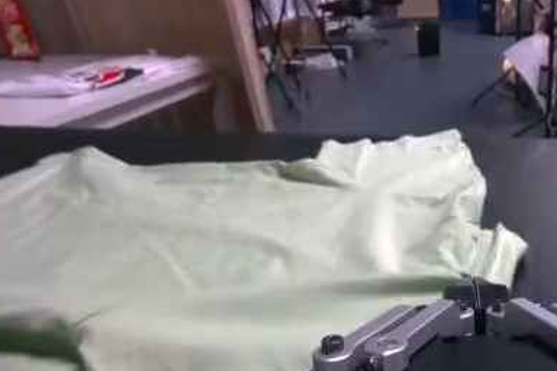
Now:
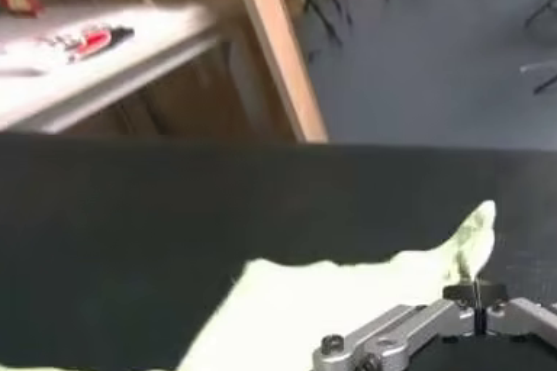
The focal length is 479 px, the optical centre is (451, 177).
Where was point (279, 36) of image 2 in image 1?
[259, 88]
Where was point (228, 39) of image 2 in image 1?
[215, 88]
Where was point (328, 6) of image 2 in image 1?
[288, 82]
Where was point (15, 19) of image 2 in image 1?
[15, 62]
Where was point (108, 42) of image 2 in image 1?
[121, 78]
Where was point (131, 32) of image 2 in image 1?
[140, 72]
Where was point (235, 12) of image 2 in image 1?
[224, 66]
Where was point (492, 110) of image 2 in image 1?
hidden
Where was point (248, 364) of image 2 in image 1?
[284, 213]
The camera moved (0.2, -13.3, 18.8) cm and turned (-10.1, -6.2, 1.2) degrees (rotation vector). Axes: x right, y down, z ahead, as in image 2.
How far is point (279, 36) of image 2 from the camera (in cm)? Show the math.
Match in image 1: (259, 88)
Lens distortion: small
Corrected for the turn = (259, 88) rotated by (10.1, 6.2, -1.2) degrees = (307, 6)
Disparity in y = 6 - 36 = -30 px
Pixels from centre = 6 - 177 = -171 px
Depth = (focal length · move down - pixels from centre · move ahead) / disparity = (479 · (-13.3) - (-171) · 18.8) / (-30) = (-6370.7 - (-3214.8)) / (-30) = -3155.9 / (-30) = 105.2 cm
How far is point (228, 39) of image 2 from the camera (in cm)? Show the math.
Match in image 1: (215, 88)
Lens distortion: small
Corrected for the turn = (215, 88) rotated by (10.1, 6.2, -1.2) degrees = (264, 8)
Disparity in x = 264 - 228 = 36 px
Pixels from centre = 264 - 451 = -187 px
Depth = (focal length · move right - pixels from centre · move ahead) / disparity = (479 · 0.2 - (-187) · 18.8) / 36 = (95.8 - (-3515.6)) / 36 = 3611.4 / 36 = 100.3 cm
